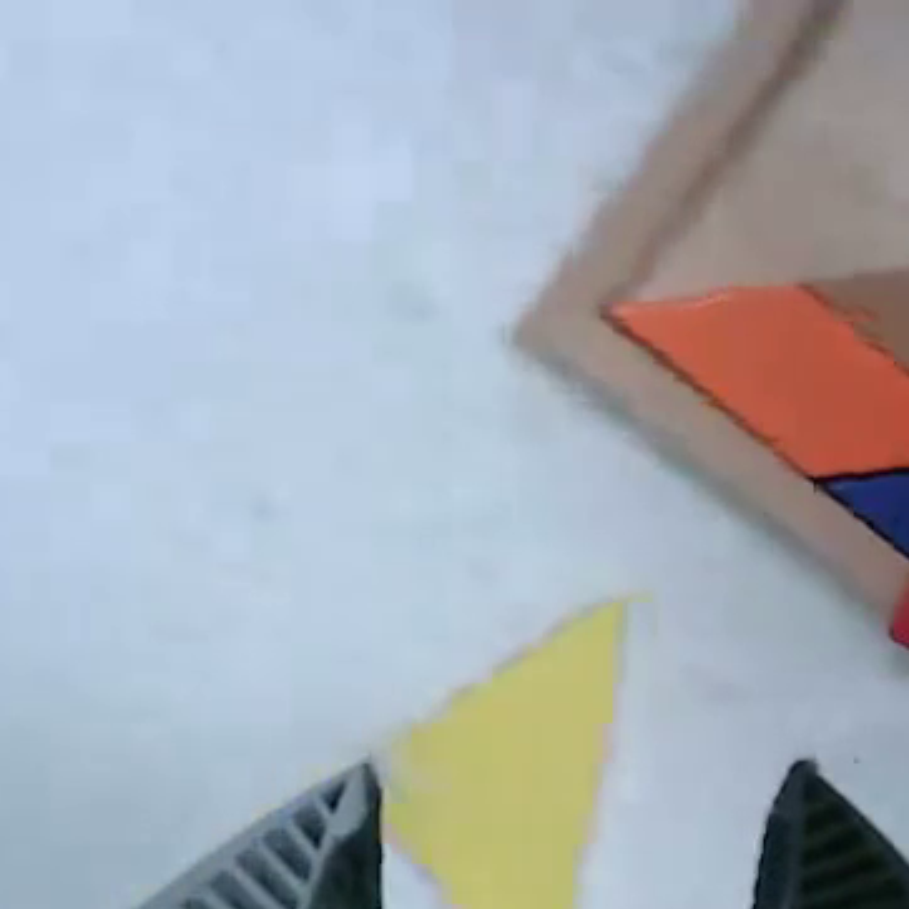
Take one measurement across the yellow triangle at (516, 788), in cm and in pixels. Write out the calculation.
Real size: about 4.8 cm
Endpoints: (385, 760), (594, 805)
Size in the image = sqrt((594 - 385)^2 + (805 - 760)^2) = 214 px
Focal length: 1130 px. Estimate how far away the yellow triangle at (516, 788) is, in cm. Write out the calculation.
Distance = focal length * real size / size in the image = 1130 * 4.8 / 214 = 25.3 cm
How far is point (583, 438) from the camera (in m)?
0.227
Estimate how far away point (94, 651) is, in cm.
25.5
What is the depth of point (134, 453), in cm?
23.8
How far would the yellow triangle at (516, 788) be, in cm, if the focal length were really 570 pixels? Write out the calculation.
Distance = focal length * real size / size in the image = 570 * 4.8 / 214 = 12.8 cm
